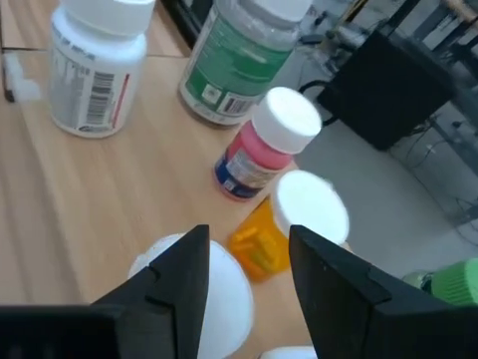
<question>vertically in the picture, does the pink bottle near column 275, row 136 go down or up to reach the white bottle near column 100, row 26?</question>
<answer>up</answer>
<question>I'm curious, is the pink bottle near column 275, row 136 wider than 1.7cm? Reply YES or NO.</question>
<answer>YES.</answer>
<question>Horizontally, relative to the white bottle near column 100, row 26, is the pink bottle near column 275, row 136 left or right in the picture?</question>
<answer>right</answer>
